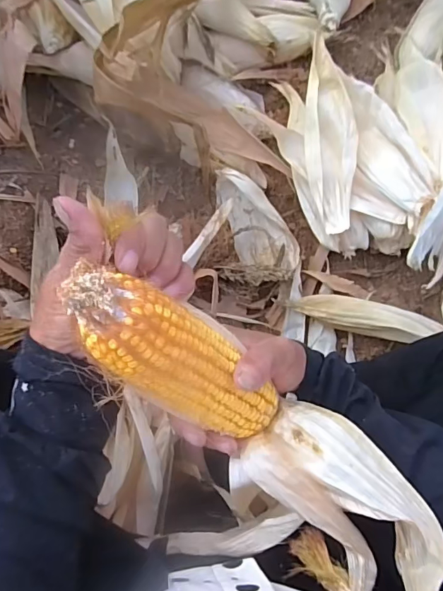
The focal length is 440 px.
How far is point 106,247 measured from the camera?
239 millimetres

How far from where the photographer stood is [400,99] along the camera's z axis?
54.5 cm

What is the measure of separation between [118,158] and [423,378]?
46.4 cm

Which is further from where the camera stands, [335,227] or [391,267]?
[391,267]

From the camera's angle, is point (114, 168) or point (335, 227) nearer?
point (335, 227)

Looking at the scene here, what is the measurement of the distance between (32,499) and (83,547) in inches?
2.62

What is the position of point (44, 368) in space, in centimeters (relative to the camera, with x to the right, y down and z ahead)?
(-10.6, 4.4, 25.8)

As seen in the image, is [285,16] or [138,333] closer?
[138,333]

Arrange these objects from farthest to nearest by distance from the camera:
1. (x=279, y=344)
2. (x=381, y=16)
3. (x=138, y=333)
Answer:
(x=381, y=16), (x=279, y=344), (x=138, y=333)

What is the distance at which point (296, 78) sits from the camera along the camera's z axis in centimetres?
63.2

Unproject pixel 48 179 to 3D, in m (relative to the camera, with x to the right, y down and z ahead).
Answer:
(-0.250, -0.164, 0.637)

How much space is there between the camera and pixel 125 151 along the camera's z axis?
2.195 ft

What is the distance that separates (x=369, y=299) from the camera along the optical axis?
1.957 feet

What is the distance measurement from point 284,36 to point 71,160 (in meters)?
0.34

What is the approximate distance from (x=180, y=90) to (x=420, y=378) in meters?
0.47

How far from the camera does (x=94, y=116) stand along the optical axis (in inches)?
26.29

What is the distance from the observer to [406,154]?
51.9 centimetres

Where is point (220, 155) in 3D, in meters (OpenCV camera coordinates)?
(-0.002, -0.192, 0.623)

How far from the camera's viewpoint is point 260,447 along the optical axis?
295 mm

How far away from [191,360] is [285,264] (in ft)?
1.28

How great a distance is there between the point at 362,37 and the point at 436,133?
22.5 centimetres

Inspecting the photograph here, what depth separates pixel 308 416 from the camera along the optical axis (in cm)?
30.8

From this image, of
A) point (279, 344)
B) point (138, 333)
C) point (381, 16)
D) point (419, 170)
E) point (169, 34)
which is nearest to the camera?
point (138, 333)
